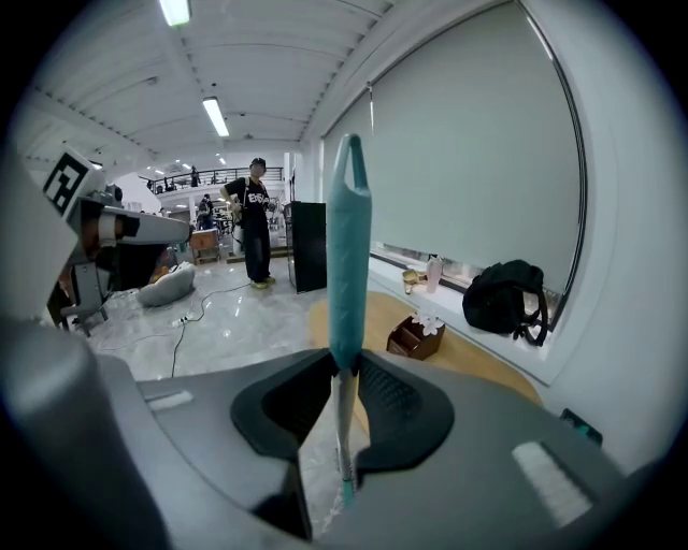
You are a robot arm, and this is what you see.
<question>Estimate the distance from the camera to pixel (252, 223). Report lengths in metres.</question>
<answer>1.73 metres</answer>
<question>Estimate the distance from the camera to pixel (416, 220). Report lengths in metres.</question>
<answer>1.22 metres</answer>
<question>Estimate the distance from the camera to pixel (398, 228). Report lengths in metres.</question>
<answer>1.43 metres</answer>
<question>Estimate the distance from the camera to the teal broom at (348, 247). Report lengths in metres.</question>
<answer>0.08 metres</answer>
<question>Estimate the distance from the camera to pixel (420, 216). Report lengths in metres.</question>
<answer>1.18 metres</answer>
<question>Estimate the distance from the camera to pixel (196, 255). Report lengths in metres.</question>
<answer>2.99 metres</answer>
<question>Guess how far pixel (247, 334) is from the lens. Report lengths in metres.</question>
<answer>1.16 metres</answer>
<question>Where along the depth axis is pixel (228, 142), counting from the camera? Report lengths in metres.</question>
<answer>2.54 metres</answer>
